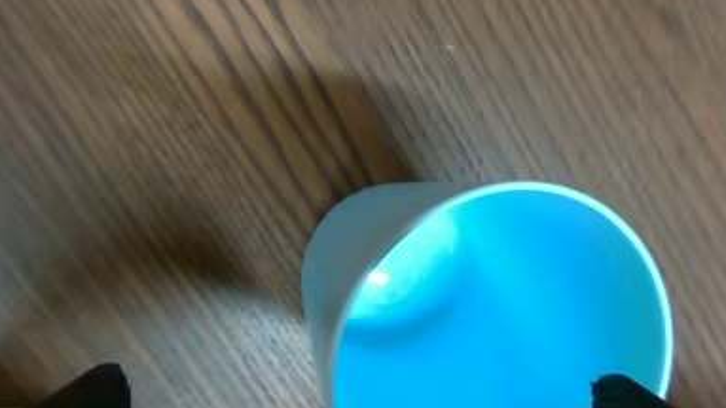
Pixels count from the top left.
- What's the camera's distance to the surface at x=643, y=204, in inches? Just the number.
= 9.1
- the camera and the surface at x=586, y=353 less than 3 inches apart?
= No.
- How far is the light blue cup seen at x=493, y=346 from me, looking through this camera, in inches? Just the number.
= 7.1
